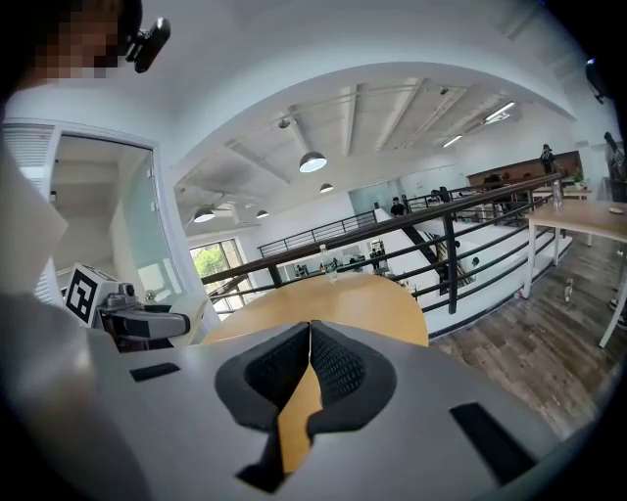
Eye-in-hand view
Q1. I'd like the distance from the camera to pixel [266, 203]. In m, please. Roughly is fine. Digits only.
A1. 7.0

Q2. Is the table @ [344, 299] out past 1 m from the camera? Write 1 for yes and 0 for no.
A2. 0

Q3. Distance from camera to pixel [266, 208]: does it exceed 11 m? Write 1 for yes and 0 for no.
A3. 0

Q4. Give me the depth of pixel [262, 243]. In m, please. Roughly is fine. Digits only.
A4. 7.4

